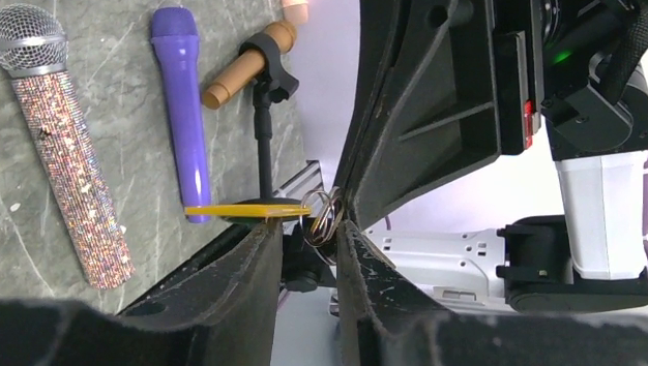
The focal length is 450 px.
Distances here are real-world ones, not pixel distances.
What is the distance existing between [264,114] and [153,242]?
0.752 ft

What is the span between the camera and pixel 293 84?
649 mm

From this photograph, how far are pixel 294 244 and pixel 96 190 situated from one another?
0.252 metres

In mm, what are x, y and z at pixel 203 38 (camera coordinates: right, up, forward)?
(-150, 180, 552)

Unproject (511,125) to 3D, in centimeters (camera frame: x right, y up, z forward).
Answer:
(7.8, 2.4, 18.4)

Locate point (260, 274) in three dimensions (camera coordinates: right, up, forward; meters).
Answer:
(-0.014, -0.021, 0.102)

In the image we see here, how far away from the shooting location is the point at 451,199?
790mm

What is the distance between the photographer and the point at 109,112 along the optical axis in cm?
42.4

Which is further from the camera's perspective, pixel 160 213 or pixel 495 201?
pixel 495 201

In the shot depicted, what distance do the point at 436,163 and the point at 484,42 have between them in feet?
0.166

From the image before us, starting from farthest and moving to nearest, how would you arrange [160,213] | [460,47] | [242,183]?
[242,183] → [160,213] → [460,47]

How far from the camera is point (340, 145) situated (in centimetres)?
84.7

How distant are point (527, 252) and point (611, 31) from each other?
27.8 cm

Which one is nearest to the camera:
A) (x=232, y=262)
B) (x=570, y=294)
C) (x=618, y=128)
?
(x=232, y=262)

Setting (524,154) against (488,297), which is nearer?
(488,297)

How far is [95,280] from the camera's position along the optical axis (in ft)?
1.263

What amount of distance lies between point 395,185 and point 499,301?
1.226 ft

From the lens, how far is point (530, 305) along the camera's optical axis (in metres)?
0.448

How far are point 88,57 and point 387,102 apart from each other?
351mm

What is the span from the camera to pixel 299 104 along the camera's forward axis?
33.01 inches

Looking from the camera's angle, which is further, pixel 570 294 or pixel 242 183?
pixel 242 183

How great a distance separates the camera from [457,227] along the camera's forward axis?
31.81 inches

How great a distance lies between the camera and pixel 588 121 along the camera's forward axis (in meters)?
0.255
